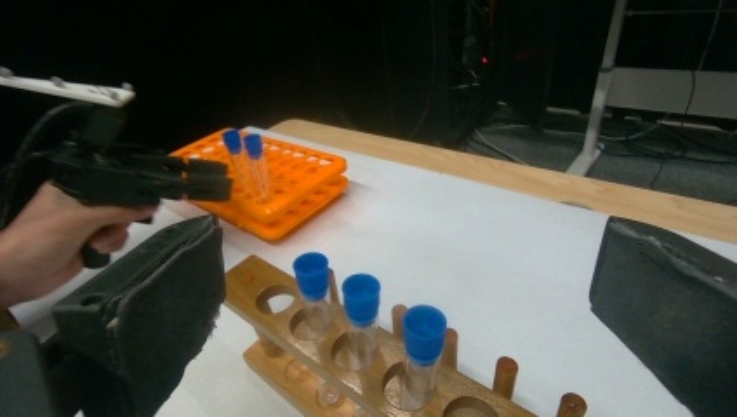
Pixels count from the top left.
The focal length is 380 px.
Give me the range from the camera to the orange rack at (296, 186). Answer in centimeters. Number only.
39.3
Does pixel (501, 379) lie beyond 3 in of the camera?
Yep
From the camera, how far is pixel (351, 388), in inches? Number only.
6.4
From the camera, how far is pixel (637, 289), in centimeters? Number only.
6.9
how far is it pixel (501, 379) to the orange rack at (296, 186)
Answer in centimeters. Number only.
27.7
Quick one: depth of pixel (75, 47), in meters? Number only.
0.913
